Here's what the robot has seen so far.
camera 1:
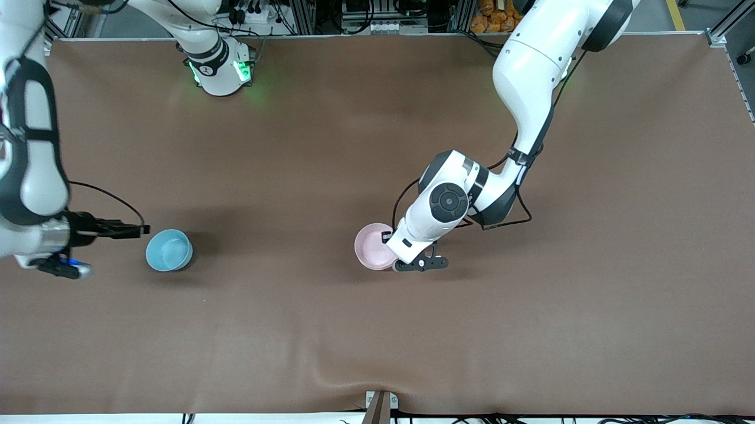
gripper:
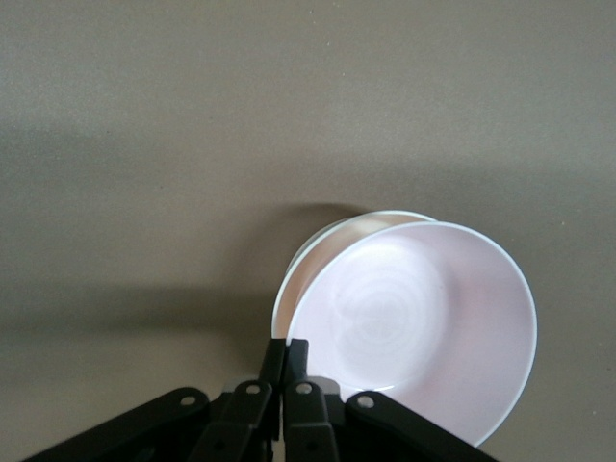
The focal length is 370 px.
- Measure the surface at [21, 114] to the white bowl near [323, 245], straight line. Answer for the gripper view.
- About 0.157m.
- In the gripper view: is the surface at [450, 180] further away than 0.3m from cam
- Nope.
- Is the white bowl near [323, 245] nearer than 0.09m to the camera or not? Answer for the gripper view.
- Nope.
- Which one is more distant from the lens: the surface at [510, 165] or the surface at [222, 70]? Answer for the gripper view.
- The surface at [510, 165].
